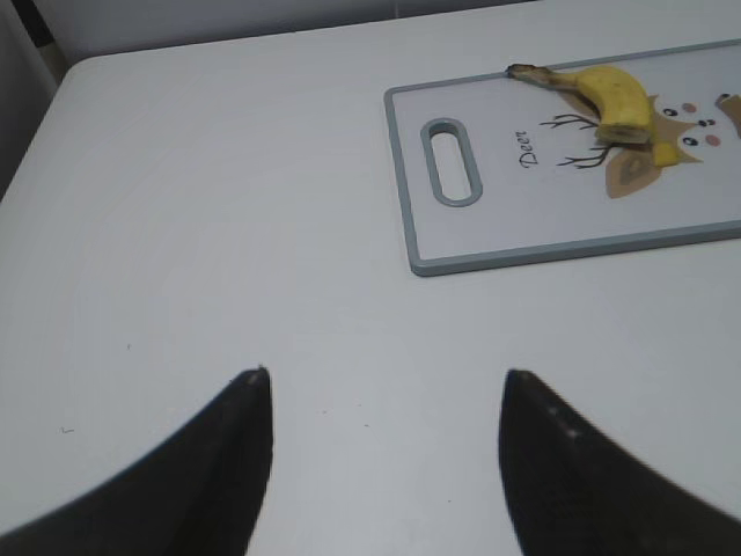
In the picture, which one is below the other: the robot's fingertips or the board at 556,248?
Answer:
The robot's fingertips appear below the board at 556,248 in the picture.
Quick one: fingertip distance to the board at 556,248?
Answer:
Looks like 13.0in.
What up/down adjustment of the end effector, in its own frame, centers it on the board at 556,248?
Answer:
Shift 2.6in down.
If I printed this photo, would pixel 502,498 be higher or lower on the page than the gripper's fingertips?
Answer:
In the photo, pixel 502,498 appears lower than the gripper's fingertips.
